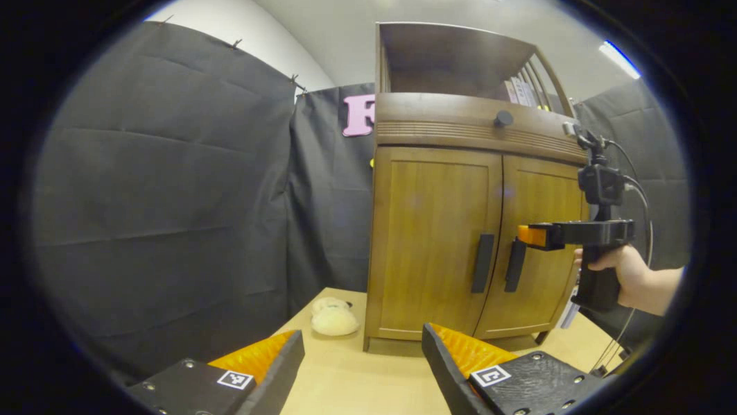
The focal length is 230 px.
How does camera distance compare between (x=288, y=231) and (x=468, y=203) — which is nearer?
(x=468, y=203)

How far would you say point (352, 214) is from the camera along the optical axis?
1.282 m

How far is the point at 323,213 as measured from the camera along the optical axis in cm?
130.8

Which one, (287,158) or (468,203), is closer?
(468,203)

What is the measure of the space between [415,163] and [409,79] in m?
0.712

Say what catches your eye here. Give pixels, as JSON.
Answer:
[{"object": "booth wall", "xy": [154, 193]}, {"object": "bench", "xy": [355, 394]}]

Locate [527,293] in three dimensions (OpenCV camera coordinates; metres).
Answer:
(0.393, 0.228, 0.396)

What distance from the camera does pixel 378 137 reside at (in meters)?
0.454

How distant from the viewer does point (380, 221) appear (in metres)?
0.463

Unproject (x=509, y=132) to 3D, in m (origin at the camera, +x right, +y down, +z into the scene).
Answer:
(0.316, -0.191, 0.395)

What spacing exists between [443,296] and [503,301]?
0.158m

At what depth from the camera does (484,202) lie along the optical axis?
0.420 metres

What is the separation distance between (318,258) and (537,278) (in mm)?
1179

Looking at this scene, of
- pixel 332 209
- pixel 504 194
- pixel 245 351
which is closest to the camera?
pixel 245 351

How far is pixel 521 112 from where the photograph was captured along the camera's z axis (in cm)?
38.5

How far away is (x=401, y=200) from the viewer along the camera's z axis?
45.4cm

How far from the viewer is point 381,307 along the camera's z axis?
46.5 cm

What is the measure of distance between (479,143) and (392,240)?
0.300 m
